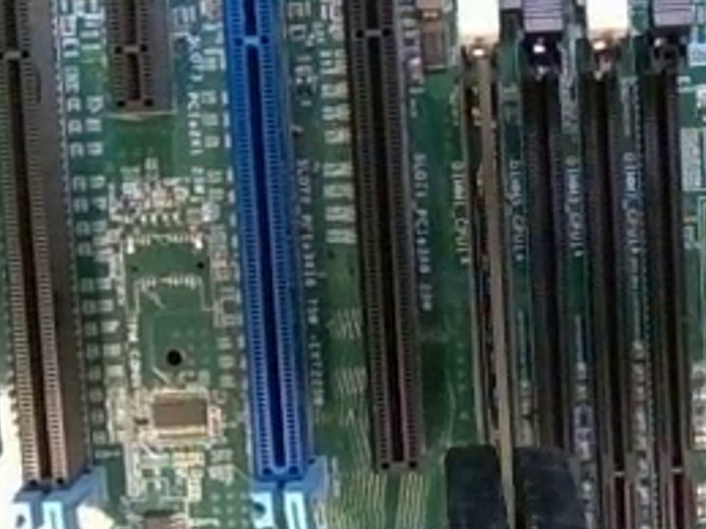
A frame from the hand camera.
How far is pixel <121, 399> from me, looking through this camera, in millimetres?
That's 202 millimetres.
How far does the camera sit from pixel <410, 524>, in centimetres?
Close to 20 centimetres.
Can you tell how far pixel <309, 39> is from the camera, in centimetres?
The depth is 19 centimetres.
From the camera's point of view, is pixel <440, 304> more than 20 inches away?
nope
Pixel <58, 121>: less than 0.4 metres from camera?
yep
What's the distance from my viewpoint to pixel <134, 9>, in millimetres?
I'd estimate 189 millimetres.
